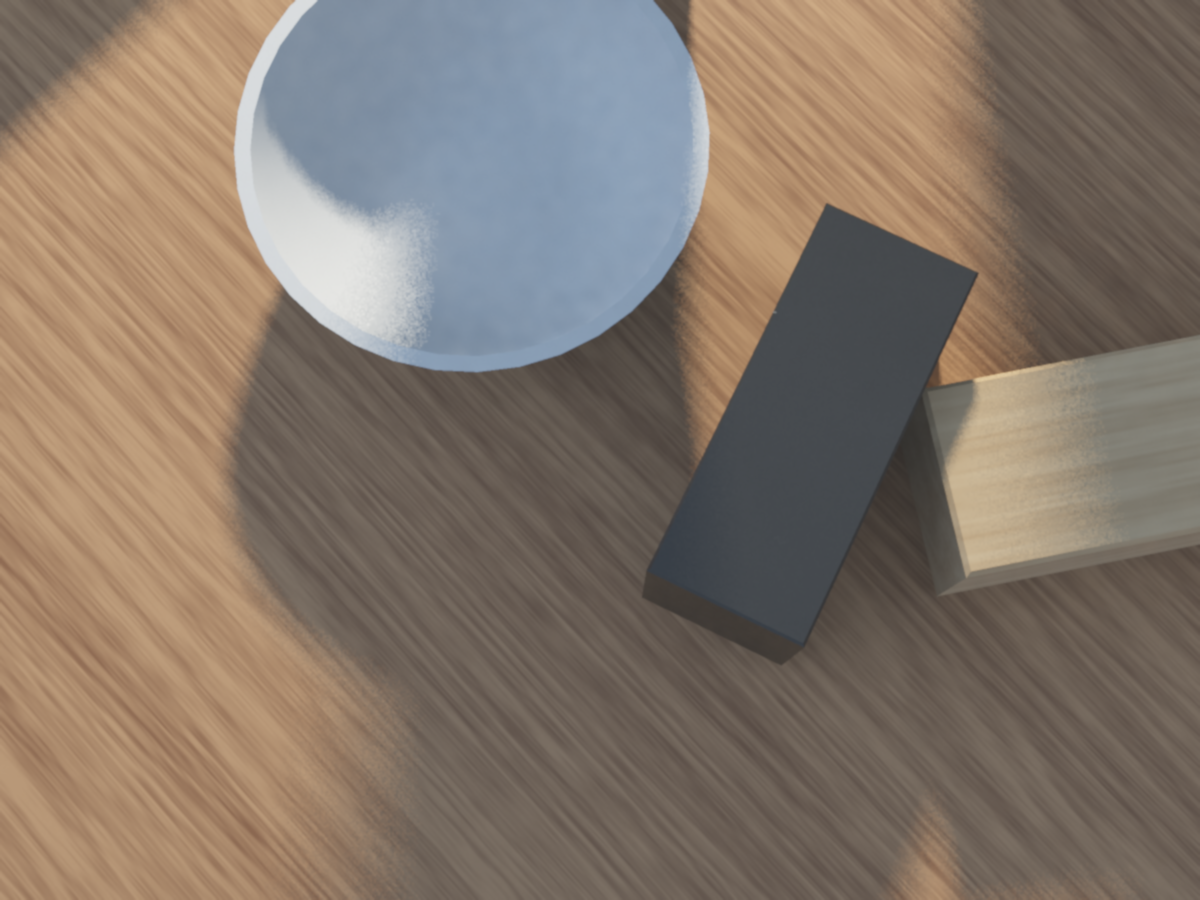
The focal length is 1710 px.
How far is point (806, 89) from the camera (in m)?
0.357
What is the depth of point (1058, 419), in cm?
31.2
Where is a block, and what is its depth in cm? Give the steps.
Location: (808, 436)
Edges: (731, 397), (885, 472)
Size in pixels = sqrt((885 - 731)^2 + (472 - 397)^2) = 171 px
Actual size ≈ 3.0 cm
Depth = focal length * actual size / size in pixels = 1710 * 3.0 / 171 = 30.0 cm
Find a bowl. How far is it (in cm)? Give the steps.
Location: (471, 170)
Edges: (237, 186), (703, 186)
Size in pixels = 703 - 237 = 466 px
Actual size ≈ 8.8 cm
Depth = focal length * actual size / size in pixels = 1710 * 8.8 / 466 = 32.3 cm
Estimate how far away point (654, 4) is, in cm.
32.9
